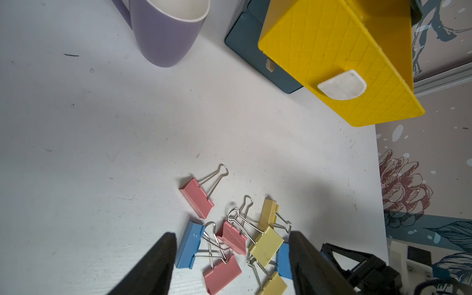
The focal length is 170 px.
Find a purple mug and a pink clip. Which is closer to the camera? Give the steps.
Purple mug: at (166, 22), depth ≈ 16.9 cm
Pink clip: at (228, 234), depth ≈ 25.1 cm
Comparison: 16.9 < 25.1
Answer: purple mug
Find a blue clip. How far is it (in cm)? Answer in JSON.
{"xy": [189, 246], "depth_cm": 22.1}
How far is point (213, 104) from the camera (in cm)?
29.2
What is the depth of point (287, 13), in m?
0.13
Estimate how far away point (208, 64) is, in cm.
30.0
